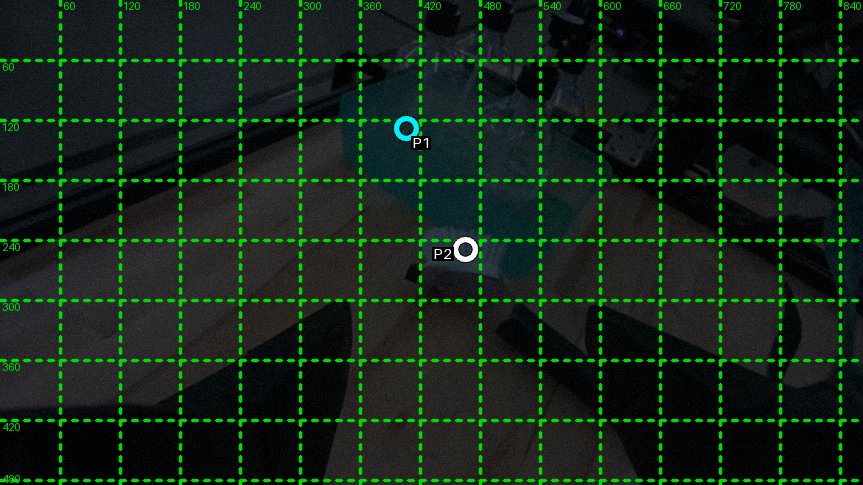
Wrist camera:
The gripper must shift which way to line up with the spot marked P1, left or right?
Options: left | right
left

